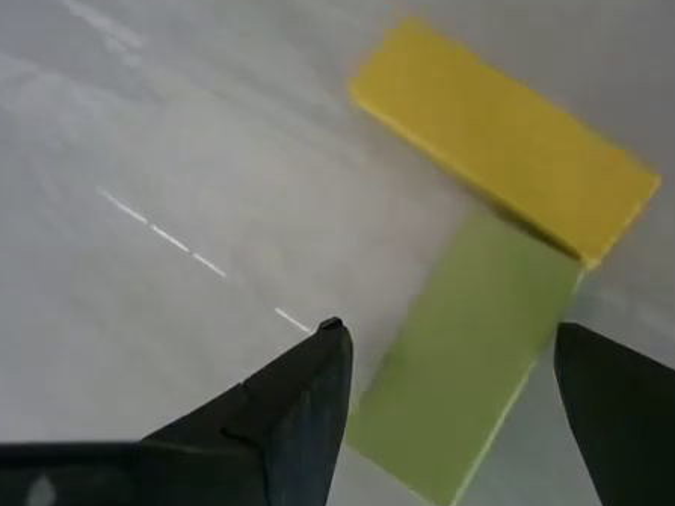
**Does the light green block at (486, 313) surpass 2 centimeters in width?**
yes

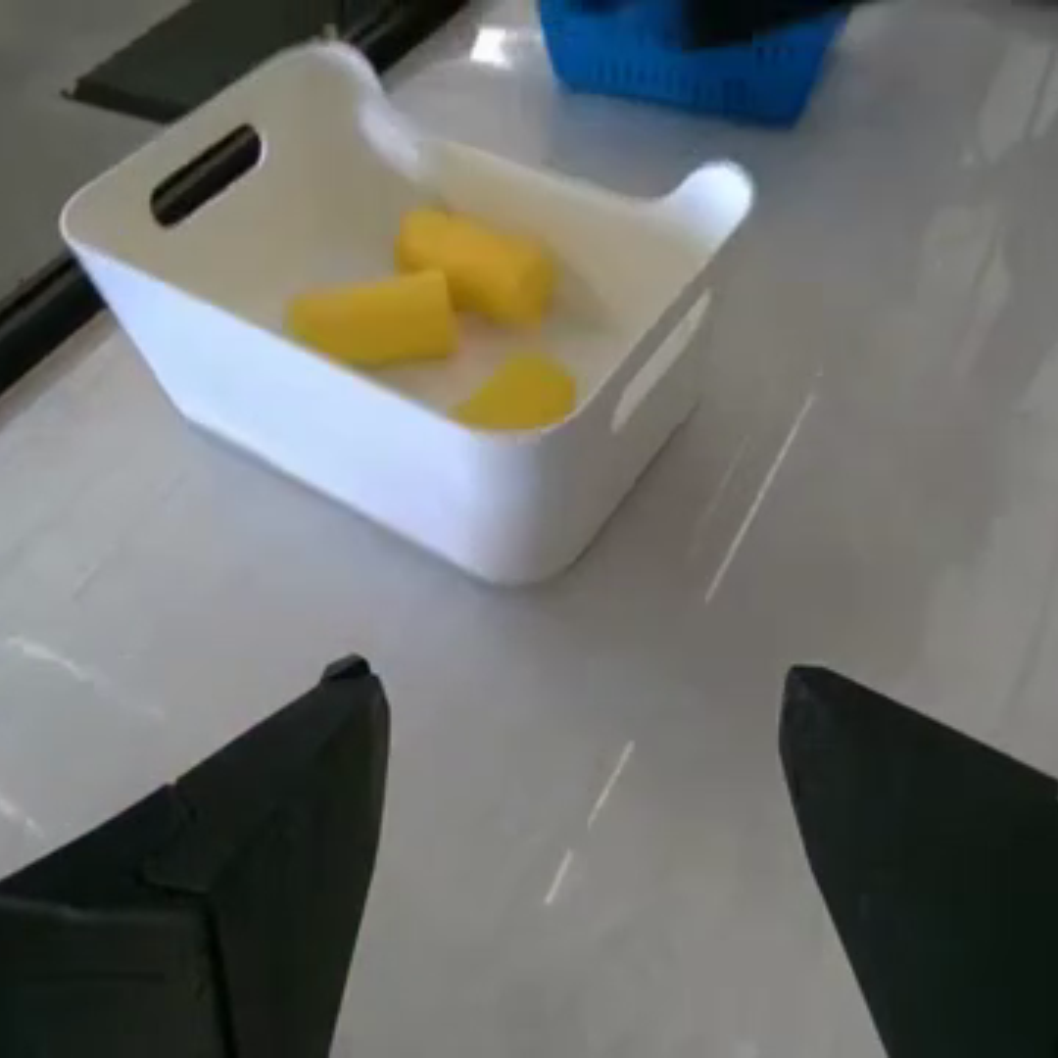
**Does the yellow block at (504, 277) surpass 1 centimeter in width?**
yes

